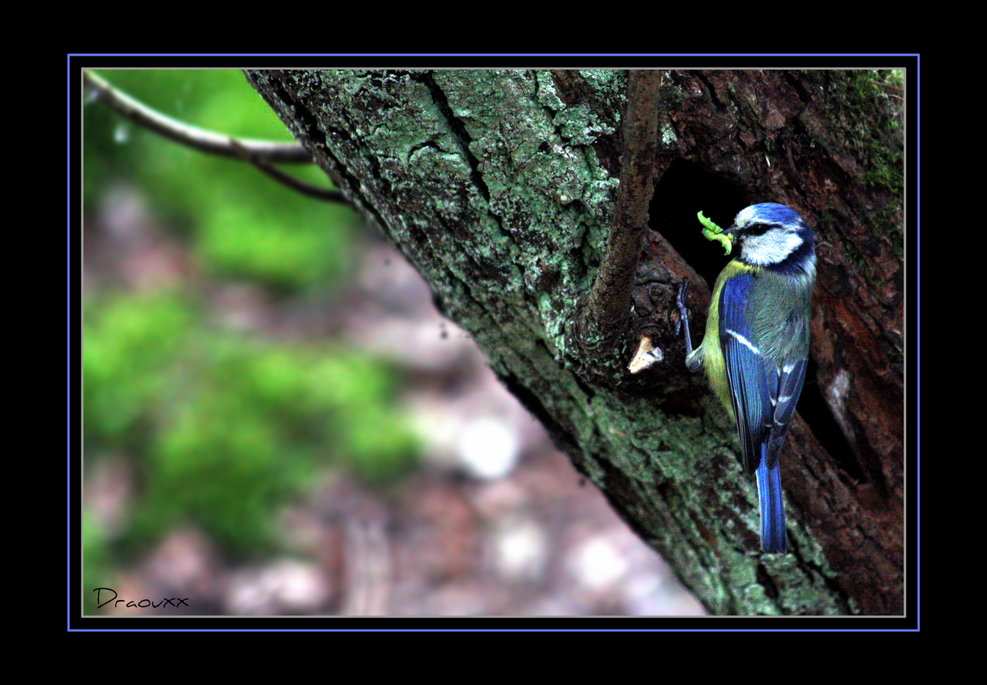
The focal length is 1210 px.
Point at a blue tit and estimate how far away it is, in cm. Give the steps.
Position in the image: (760, 344)
Opposite edges: (763, 546), (766, 202)
Apparent size = √((766 − 763)² + (546 − 202)²) = 344 px
True size ≈ 11.3 cm
Distance = focal length × true size / apparent size = 1210 × 11.3 / 344 = 39.7 cm
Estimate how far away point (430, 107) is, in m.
0.375
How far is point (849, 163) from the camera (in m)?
0.391
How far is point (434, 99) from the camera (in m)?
0.374
